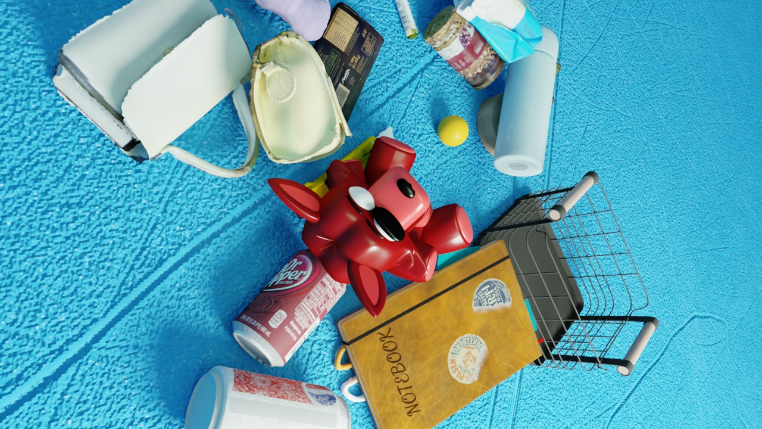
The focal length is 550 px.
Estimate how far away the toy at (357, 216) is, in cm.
54.7
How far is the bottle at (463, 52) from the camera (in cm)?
73.0
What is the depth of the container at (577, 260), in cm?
74.0
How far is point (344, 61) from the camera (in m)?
0.620
